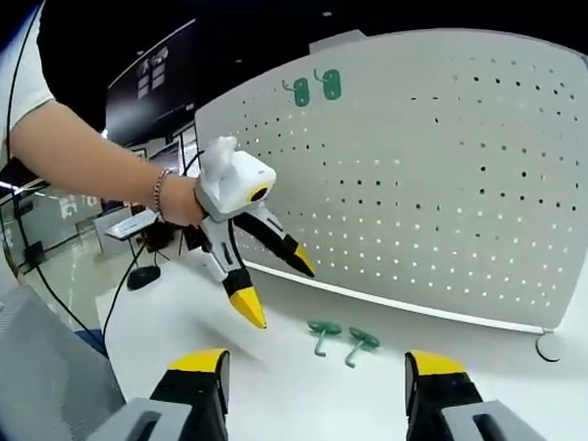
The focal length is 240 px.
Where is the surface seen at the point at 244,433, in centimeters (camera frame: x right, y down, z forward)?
(-5.3, 19.6, 14.9)

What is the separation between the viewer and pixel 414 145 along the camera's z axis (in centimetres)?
23.6

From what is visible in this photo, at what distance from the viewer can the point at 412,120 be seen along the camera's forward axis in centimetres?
22.9

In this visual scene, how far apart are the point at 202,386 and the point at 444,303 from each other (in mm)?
308

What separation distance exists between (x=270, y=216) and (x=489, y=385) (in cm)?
34.6

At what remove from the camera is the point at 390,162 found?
0.858ft

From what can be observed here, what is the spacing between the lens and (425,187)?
0.242 meters

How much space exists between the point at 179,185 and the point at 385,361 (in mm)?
321

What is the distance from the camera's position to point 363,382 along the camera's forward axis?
19.4 centimetres

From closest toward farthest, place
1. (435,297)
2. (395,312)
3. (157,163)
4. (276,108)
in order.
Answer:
(435,297) < (395,312) < (276,108) < (157,163)

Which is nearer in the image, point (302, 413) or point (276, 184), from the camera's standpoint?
point (302, 413)

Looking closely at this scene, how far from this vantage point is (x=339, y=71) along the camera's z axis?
10.40 inches

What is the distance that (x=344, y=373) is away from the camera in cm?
21.2

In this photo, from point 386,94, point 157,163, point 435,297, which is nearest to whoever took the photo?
point 386,94

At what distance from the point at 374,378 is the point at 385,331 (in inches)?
3.11

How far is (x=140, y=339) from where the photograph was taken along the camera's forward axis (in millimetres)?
290

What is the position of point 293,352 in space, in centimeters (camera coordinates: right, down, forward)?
(-0.3, 16.0, 25.6)

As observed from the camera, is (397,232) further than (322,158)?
No

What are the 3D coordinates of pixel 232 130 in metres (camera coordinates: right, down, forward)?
(-0.121, -0.176, 0.426)

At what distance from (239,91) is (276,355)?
1.419ft

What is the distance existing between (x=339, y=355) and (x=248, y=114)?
401 millimetres

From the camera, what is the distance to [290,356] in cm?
24.9
